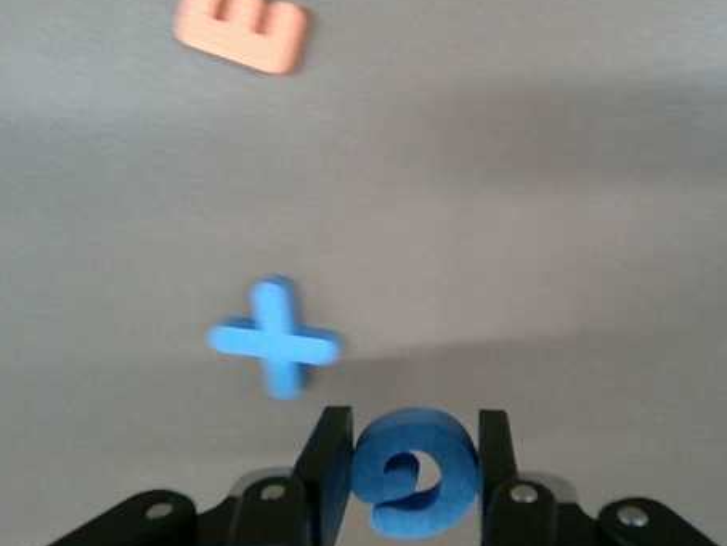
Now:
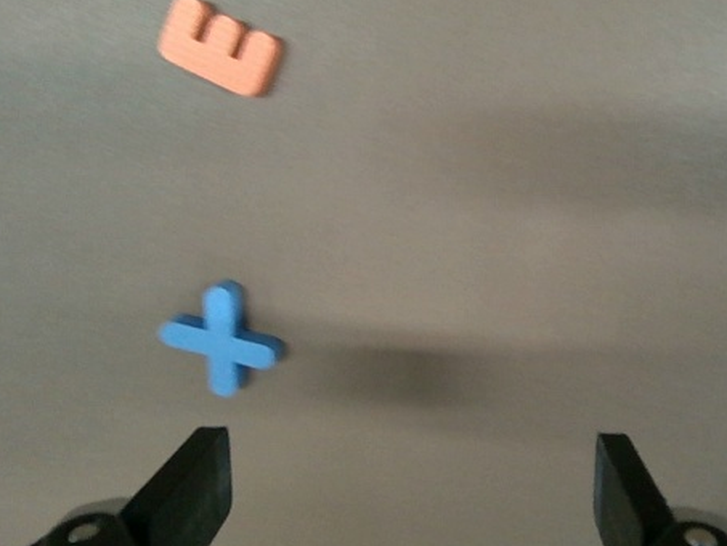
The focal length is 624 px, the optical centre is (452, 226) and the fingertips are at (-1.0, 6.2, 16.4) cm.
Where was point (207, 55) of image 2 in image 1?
[230, 34]
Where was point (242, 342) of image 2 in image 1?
[299, 338]
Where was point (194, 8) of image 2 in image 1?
out of view
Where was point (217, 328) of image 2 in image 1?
[271, 327]
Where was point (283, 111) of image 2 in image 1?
[314, 87]
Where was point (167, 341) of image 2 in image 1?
[219, 347]
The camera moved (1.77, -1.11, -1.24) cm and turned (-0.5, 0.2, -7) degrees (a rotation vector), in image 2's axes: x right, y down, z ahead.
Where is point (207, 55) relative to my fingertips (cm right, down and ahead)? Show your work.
In image 1: (230, 34)
Lens distortion: small
Corrected for the turn = (230, 34) rotated by (0.5, -0.2, 7) degrees = (252, 2)
Shift in y = 2 - 55 = -53 px
Pixels from centre = 2 - 226 = -224 px
Depth = (focal length · move down - pixels from centre · move ahead) / shift = (624 · (-1.11) - (-224) · (-1.24)) / (-53) = (-692.64 - 277.76) / (-53) = -970.4 / (-53) = 18.3 cm
Right of the camera = (x - centre x) · depth / focal length = (207 - 452) · 18.3 / 624 = -7.2 cm
Down from the camera = (y - centre y) · depth / focal length = (55 - 226) · 18.3 / 624 = -5.0 cm
Offset = (right, down, depth) - fingertips = (-7.2, -5.0, 18.3) - (-1.0, 6.2, 16.4) = (-6.2, -11.2, 1.9) cm
Between the fingers? no
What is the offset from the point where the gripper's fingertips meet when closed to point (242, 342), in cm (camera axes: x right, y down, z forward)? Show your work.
In image 1: (299, 338)
Lens distortion: small
Corrected for the turn = (299, 338) rotated by (0.5, -0.2, 7) degrees = (285, 313)
Shift in x = 285 - 242 = 43 px
Pixels from centre = 285 - 452 = -167 px
Depth = (focal length · move right - pixels from centre · move ahead) / shift = (624 · 1.77 - (-167) · (-1.24)) / 43 = (1104.48 - 207.08) / 43 = 897.4 / 43 = 20.9 cm
Right of the camera = (x - centre x) · depth / focal length = (242 - 452) · 20.9 / 624 = -7.0 cm
Down from the camera = (y - centre y) · depth / focal length = (342 - 226) · 20.9 / 624 = 3.9 cm
Offset = (right, down, depth) - fingertips = (-7.0, 3.9, 20.9) - (-1.0, 6.2, 16.4) = (-6.0, -2.3, 4.5) cm
Between the fingers? no
